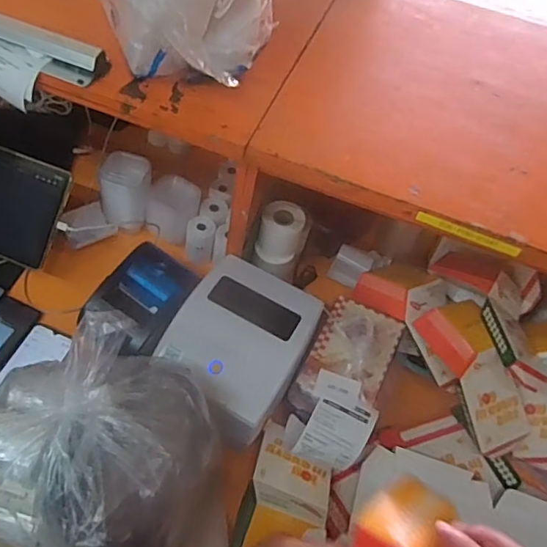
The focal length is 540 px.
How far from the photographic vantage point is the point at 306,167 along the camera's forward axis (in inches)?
23.72

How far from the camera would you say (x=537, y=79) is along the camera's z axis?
745mm

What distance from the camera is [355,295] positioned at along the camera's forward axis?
2.938ft

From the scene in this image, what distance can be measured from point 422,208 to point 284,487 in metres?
0.40

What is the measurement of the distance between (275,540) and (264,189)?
20.22 inches

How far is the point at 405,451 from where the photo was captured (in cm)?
79.6

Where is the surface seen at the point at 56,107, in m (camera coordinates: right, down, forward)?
(-0.462, -0.351, 1.111)

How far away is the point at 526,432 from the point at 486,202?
0.43m

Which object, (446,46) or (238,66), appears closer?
(238,66)

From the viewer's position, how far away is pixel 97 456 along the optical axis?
534 mm

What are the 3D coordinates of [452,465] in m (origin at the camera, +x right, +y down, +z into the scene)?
(0.248, 0.273, 0.786)

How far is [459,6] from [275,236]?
426 mm

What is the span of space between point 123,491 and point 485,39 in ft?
2.44

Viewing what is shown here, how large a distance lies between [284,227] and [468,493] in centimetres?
45.8

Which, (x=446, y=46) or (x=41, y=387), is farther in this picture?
(x=446, y=46)

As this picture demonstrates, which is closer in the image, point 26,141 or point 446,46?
point 446,46

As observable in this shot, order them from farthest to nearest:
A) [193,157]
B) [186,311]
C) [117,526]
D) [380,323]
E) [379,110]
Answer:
[193,157] → [380,323] → [186,311] → [379,110] → [117,526]

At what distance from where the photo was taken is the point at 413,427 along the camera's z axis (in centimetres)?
83.4

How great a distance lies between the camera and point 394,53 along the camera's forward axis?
0.75 metres

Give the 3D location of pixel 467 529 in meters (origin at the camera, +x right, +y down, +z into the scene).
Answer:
(0.135, 0.182, 0.394)

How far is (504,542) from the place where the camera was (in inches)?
14.99

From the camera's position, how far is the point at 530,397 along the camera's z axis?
85.4 cm

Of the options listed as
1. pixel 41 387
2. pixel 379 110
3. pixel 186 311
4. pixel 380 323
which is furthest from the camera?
pixel 380 323
